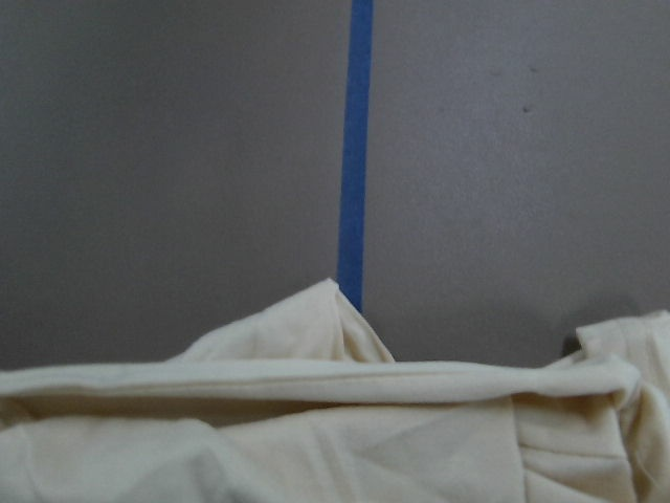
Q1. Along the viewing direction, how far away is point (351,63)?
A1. Its depth is about 21.7 cm.

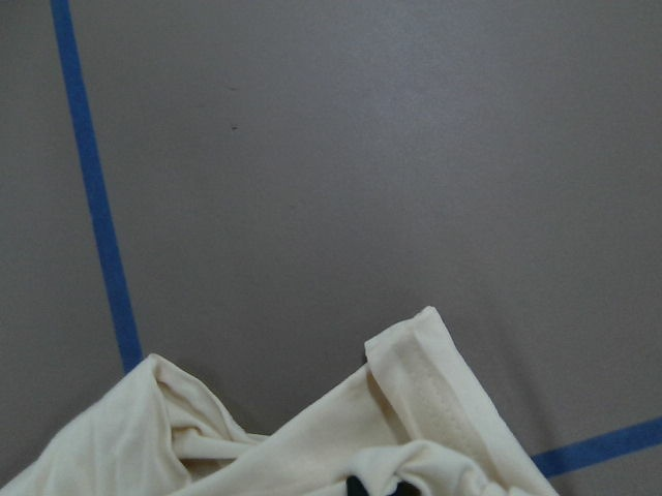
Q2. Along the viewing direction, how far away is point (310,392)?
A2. Its depth is about 21.0 cm.

